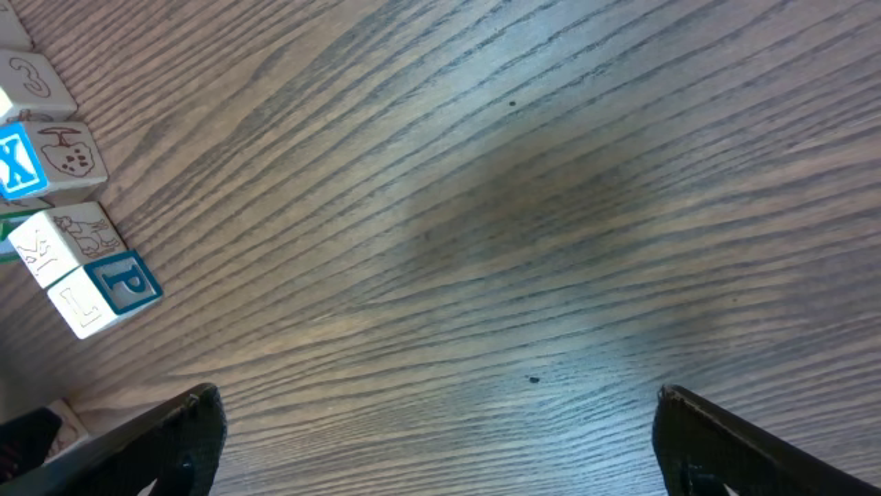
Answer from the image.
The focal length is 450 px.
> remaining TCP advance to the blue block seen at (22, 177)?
12.3 centimeters more.
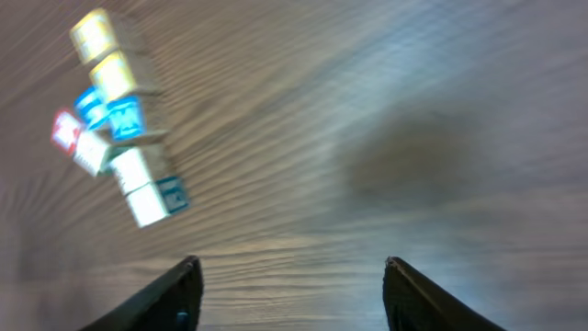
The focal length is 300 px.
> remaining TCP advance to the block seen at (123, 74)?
16.0 centimeters more.
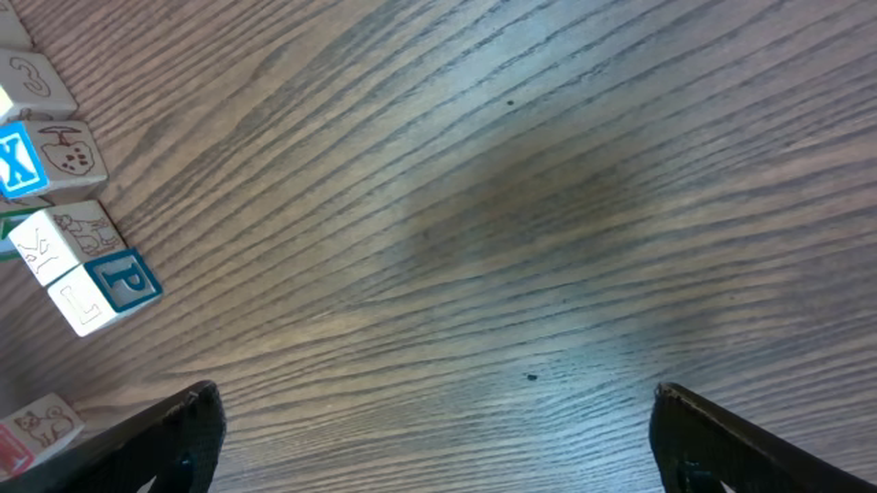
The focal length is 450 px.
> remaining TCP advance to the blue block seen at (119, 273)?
12.4 centimeters more.
